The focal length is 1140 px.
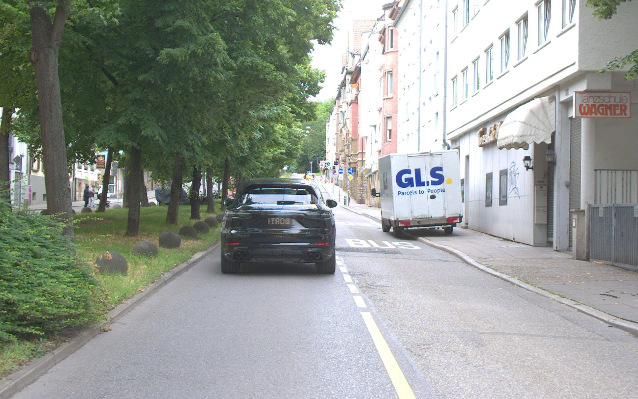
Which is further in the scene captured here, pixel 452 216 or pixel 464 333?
pixel 452 216

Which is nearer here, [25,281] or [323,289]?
[25,281]

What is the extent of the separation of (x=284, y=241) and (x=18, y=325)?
9518 millimetres

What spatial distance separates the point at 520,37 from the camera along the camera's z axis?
109 ft

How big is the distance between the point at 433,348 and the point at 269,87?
16.8 meters

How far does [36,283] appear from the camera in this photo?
9526 millimetres

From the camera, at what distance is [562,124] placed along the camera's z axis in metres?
27.7

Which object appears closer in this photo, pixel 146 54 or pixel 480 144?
pixel 146 54

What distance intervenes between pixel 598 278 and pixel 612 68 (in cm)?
539

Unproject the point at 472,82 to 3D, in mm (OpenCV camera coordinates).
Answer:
(6015, -4313, 43964)

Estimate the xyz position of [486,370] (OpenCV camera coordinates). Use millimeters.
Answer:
(1450, 1477, 9698)

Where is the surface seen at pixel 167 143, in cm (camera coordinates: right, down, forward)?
(-311, -108, 2381)

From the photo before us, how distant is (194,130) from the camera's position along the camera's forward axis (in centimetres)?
2599

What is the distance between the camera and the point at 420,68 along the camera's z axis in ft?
221

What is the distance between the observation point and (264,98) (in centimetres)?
3011

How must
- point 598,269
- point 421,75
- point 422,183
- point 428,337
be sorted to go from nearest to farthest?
point 428,337 < point 598,269 < point 422,183 < point 421,75

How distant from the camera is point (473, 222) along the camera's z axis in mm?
43127

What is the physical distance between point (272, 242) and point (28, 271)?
29.7ft

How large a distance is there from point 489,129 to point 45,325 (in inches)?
1186

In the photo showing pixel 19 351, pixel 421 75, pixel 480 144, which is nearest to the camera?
pixel 19 351

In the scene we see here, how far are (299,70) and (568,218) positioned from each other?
7.50m

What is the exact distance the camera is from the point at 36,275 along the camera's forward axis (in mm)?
9649

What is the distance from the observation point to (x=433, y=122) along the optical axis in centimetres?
6069
